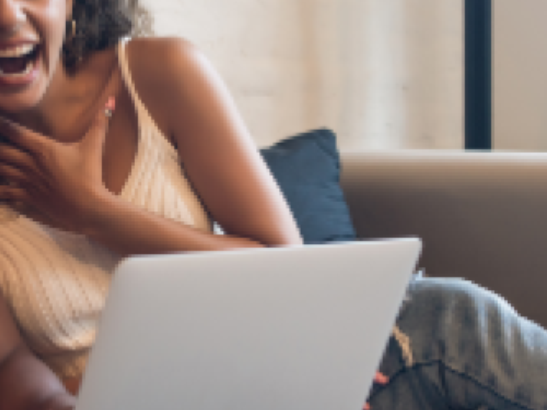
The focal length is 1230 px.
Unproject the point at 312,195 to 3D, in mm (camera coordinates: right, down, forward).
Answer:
(60, -14, 1944)

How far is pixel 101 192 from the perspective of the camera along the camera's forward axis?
1.50 metres

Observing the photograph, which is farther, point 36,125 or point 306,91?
point 306,91

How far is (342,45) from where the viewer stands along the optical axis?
2819 millimetres

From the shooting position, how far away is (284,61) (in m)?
2.65

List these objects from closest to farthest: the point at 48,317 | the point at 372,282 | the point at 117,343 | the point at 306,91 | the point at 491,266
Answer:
the point at 117,343
the point at 372,282
the point at 48,317
the point at 491,266
the point at 306,91

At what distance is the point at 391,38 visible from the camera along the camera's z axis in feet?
9.80

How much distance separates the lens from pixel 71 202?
4.88 feet

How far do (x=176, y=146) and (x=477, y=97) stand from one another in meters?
1.63

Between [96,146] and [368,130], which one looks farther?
[368,130]

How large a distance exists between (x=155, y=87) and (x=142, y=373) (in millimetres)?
874

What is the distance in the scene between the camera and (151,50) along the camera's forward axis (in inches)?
66.6

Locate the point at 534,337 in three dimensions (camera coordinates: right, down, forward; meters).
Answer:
(0.29, 0.15, 1.41)

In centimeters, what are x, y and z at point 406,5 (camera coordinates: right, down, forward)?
(32, -48, 303)

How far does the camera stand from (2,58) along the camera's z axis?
1.54 meters

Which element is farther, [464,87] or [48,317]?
[464,87]

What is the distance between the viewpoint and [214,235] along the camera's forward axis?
1.58m

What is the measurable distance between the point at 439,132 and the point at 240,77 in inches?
31.3

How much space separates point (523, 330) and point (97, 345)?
725 millimetres

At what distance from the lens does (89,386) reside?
819mm

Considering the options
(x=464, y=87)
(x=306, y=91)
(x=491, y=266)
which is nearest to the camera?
(x=491, y=266)

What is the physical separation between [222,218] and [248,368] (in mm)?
737

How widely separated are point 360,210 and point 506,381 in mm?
787
